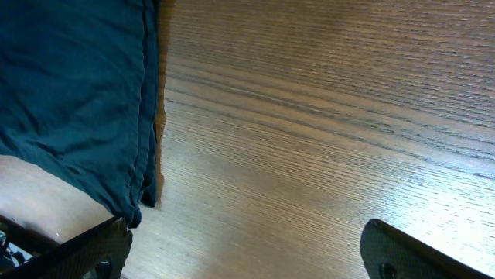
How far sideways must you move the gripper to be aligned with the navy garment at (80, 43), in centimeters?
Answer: 15 cm to the left, approximately.
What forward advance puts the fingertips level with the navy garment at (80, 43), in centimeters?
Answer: Close to 17 cm.
